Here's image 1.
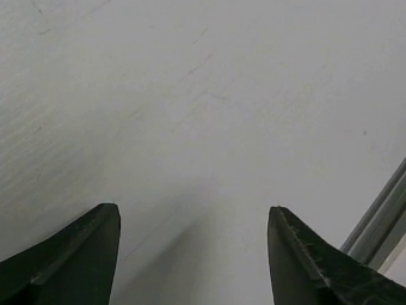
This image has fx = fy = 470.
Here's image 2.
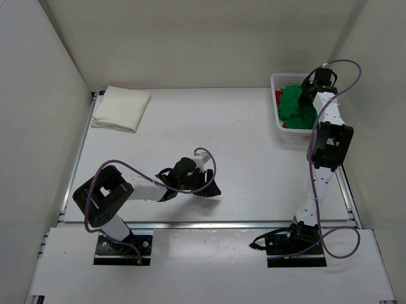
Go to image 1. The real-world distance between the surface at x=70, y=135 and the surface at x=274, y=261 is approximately 3 inches.
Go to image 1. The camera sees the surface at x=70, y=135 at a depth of 6 inches.
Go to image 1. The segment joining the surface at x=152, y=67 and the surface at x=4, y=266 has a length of 4 inches.
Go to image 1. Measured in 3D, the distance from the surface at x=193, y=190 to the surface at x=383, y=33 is 6 inches.
